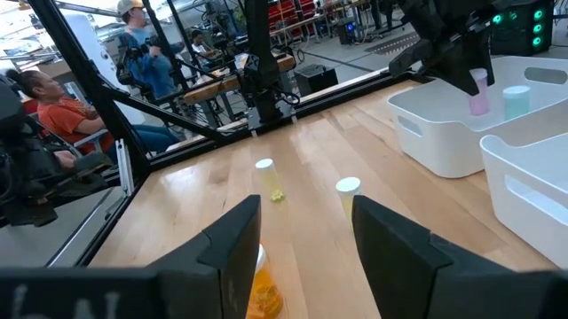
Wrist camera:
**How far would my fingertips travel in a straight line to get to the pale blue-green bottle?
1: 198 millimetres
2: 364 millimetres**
2

